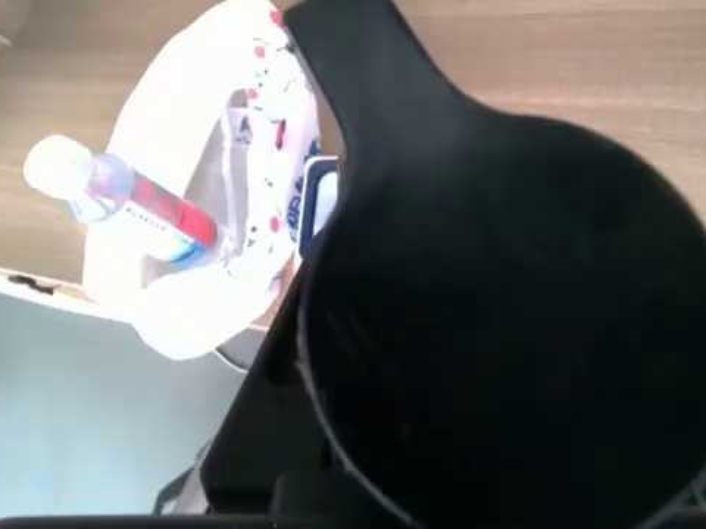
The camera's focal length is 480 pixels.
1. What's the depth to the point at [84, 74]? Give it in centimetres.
68.7
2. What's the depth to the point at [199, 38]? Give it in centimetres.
51.4
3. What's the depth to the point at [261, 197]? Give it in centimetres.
42.3
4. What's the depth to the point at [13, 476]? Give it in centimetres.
133.2
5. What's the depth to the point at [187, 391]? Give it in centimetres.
129.4
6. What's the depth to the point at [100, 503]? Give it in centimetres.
123.0
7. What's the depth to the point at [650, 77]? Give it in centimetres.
43.3
